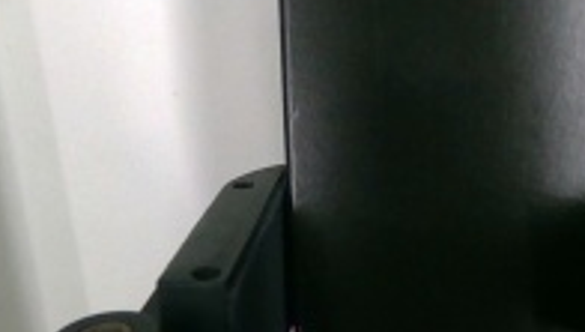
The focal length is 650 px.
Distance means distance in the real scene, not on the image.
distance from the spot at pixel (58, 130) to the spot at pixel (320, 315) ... 90 millimeters.
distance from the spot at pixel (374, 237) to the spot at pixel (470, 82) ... 22 millimeters.
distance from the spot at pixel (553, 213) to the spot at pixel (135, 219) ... 100 millimeters.
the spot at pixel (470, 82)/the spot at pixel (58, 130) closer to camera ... The spot at pixel (470, 82).
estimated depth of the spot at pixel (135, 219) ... 150 millimeters.
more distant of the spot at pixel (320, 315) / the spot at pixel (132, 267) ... The spot at pixel (132, 267).
